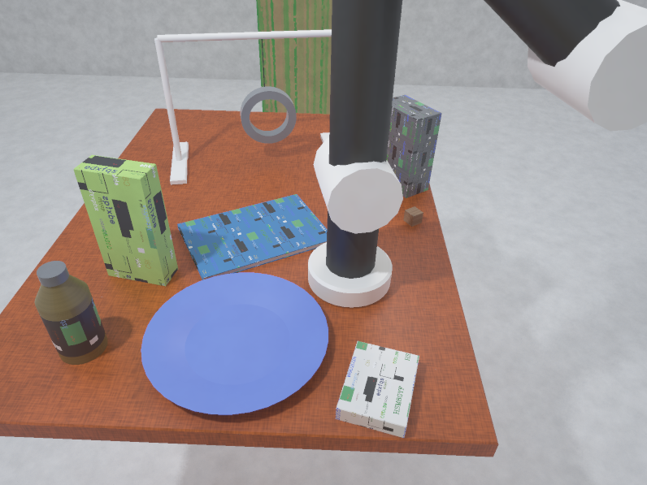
point x=623, y=25 camera depth: 15.5 inches
the box at x=128, y=218 distance to camera: 25.8 inches
distance point x=622, y=335 to the box at x=128, y=218: 67.5 inches
depth reading for point x=622, y=335: 67.5 inches
farther object (point x=583, y=415 | point x=184, y=240): point x=583, y=415
point x=214, y=425 depth (from camera): 21.6 inches
nearer of point x=260, y=91 and point x=377, y=327: point x=377, y=327
measured distance point x=377, y=327 to point x=184, y=240: 14.0 inches
